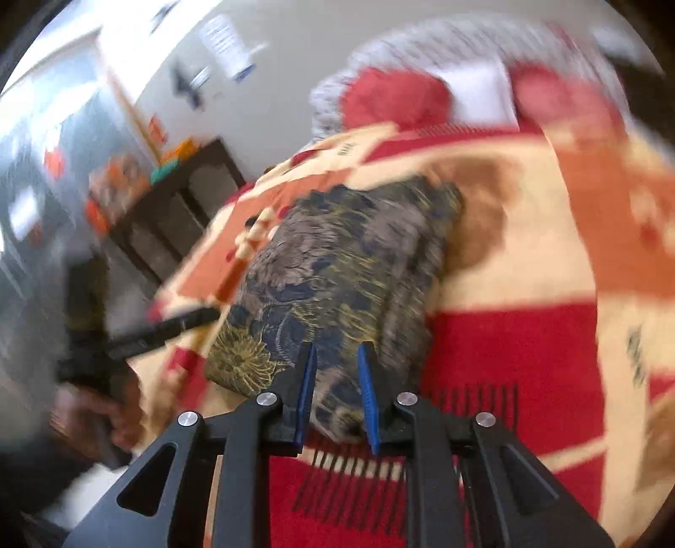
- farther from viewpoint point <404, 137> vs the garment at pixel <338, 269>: point <404, 137>
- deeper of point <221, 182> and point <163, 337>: point <221, 182>
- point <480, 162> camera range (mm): 256
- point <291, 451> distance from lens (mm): 64
